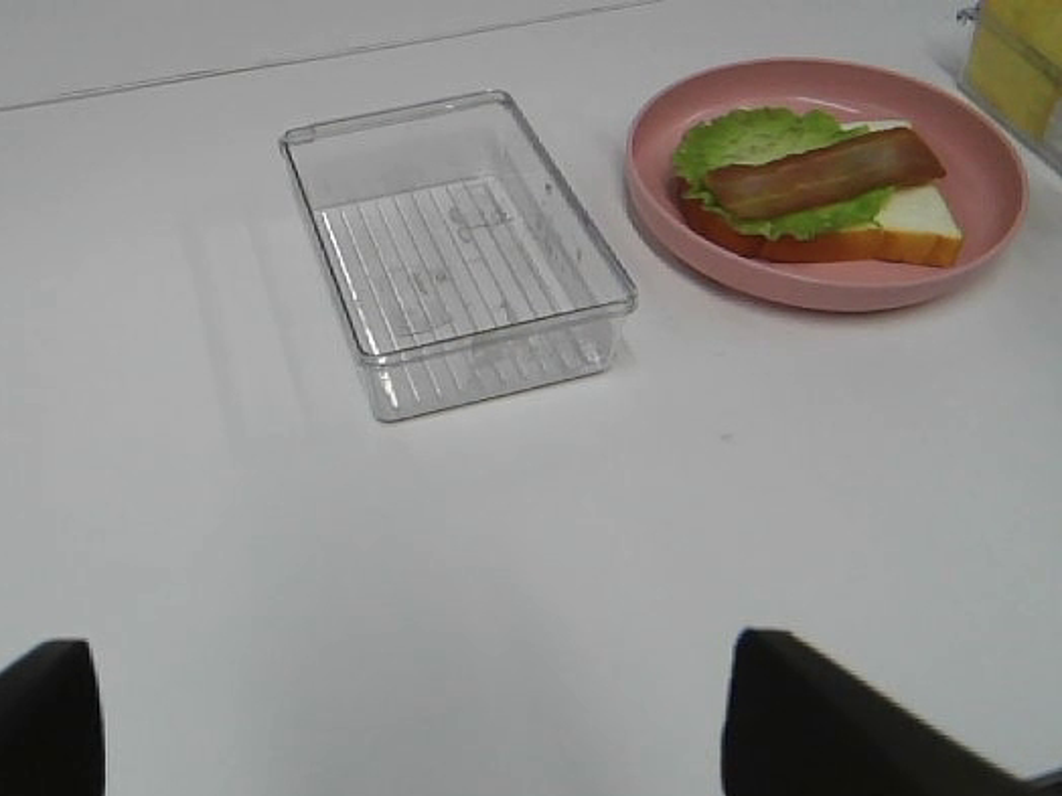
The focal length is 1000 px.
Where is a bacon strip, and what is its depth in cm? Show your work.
Location: (888, 156)
Edges: (718, 198), (931, 150)
Apparent size = √((931 - 718)² + (198 - 150)²) = 218 px
Physical size ≈ 12.1 cm
Depth = focal length · physical size / apparent size = 1000 · 12.1 / 218 = 55.5 cm
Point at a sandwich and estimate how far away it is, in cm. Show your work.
Location: (785, 187)
Edges: (675, 182), (938, 189)
Apparent size = √((938 - 675)² + (189 - 182)²) = 263 px
Physical size ≈ 13.6 cm
Depth = focal length · physical size / apparent size = 1000 · 13.6 / 263 = 51.7 cm
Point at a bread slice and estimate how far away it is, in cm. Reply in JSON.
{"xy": [915, 231], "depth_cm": 51.6}
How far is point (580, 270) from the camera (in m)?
0.505
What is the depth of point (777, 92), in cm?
61.6
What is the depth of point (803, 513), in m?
0.433
